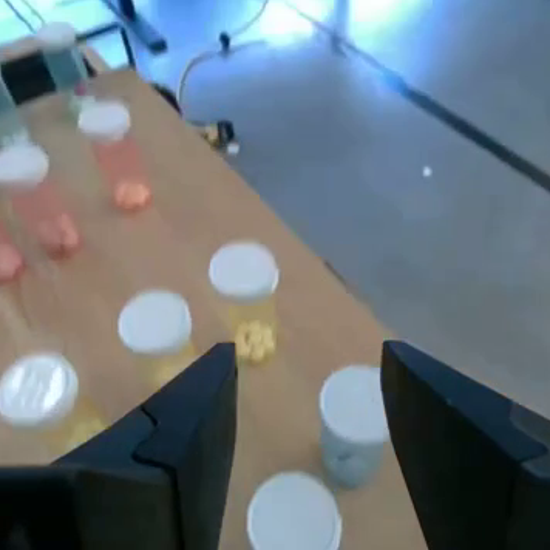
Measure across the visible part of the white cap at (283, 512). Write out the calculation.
Physical size ≈ 2.6 cm
Edge pixels: (247, 512), (339, 512)
Apparent size = 339 - 247 = 92 px
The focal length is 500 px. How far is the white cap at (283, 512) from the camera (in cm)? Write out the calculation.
Distance from the camera = focal length * physical size / apparent size = 500 * 2.6 / 92 = 14.1 cm
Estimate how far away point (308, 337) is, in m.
0.245
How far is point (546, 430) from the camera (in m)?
0.066
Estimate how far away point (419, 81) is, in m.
2.099
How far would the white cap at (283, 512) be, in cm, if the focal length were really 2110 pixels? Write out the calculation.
Distance from the camera = focal length * physical size / apparent size = 2110 * 2.6 / 92 = 59.6 cm
